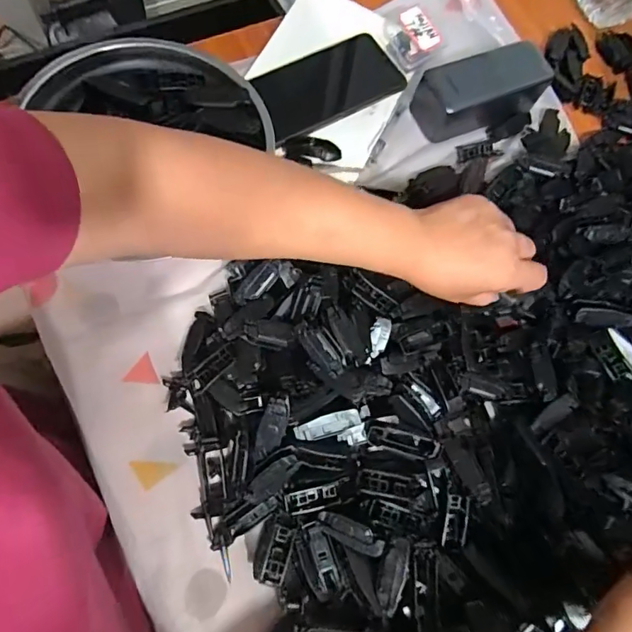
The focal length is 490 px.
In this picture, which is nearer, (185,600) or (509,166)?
(185,600)

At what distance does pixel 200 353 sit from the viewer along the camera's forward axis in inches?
15.39

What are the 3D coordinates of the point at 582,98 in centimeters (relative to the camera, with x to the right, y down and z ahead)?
(28.3, -23.1, 51.6)

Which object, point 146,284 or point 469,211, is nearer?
point 469,211

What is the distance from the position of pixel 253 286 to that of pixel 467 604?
0.278m

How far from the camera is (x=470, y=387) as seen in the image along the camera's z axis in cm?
40.4

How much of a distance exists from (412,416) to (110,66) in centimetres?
38.9

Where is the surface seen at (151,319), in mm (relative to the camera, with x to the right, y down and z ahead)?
(-134, 3, 397)

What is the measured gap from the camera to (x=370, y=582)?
1.107 feet

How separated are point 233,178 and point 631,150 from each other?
427mm

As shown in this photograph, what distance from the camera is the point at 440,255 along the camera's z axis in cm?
34.6

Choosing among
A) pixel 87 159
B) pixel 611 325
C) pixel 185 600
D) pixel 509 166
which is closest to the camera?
pixel 87 159

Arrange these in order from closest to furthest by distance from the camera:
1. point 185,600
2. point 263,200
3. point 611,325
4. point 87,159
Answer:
point 87,159 < point 263,200 < point 185,600 < point 611,325

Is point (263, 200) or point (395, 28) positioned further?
point (395, 28)

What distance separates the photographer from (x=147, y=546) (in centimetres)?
34.4

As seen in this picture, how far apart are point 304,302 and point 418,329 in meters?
0.097

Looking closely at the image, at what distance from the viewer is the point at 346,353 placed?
0.369m

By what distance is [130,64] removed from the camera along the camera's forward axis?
1.382 ft

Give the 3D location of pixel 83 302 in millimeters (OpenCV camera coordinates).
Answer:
(-193, -11, 402)

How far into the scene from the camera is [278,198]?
0.285 metres

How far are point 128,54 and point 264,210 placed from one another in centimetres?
25.1

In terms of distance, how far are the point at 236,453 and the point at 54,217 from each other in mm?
215

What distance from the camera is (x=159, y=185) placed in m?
0.253
